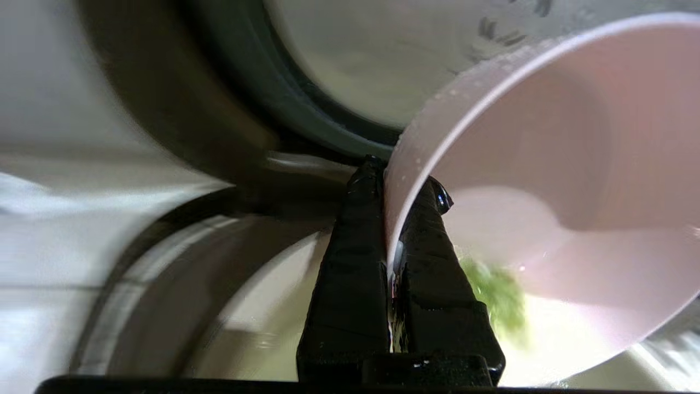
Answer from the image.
(1) Please tell me the depth of the spot at pixel (61, 365) as seen from the camera. Answer in centimeters. Round it. Just the number.
Solution: 22
(2) What is the distance between the camera and the spot at pixel (51, 354), in centimeters? Round it. Just the number.
Solution: 22
